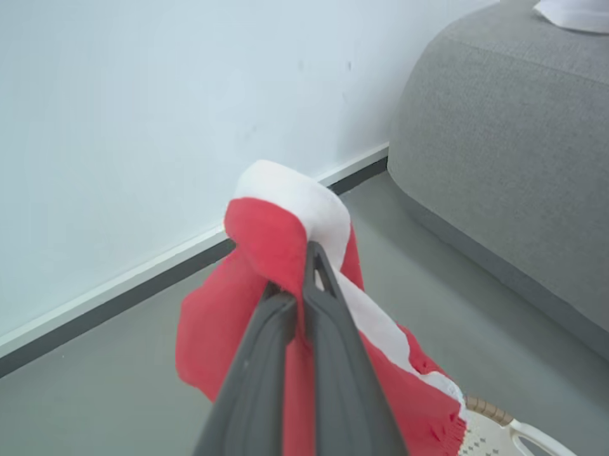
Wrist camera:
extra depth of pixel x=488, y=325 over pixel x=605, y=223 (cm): 16.4
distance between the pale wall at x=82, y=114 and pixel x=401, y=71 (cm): 50.3
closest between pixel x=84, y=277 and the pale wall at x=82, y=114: pale wall at x=82, y=114
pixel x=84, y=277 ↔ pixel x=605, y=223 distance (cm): 61.9
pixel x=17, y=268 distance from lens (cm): 35.8
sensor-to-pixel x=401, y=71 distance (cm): 56.0
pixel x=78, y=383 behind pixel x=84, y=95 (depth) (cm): 9.2
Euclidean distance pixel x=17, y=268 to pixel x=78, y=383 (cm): 18.0
